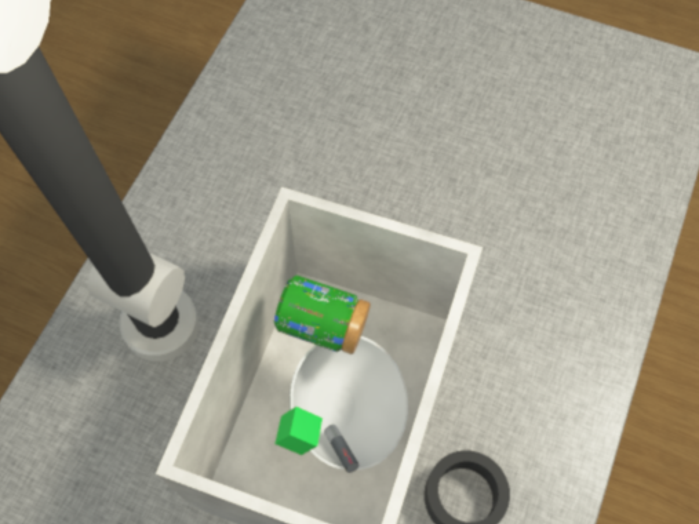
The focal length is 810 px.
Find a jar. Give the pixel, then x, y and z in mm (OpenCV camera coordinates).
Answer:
(321,315), at (-33, 63, 952)

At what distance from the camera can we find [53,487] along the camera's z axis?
3.514ft

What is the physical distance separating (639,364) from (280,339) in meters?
0.508

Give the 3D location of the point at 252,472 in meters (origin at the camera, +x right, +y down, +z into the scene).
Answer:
(-0.130, 0.283, 1.079)

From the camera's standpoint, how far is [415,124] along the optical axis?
1328mm

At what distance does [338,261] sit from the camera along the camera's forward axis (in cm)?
112.5

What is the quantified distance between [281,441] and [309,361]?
130mm

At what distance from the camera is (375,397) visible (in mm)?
1072

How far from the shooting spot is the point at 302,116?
1.335m

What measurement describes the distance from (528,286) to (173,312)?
518mm

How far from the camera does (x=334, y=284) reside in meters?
1.200

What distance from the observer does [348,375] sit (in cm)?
107.2

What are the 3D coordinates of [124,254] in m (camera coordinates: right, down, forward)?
(-0.252, -0.009, 0.901)

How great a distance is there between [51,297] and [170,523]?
101.5cm

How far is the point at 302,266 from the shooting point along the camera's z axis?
1183 mm

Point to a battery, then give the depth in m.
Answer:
(341,448), 0.987 m
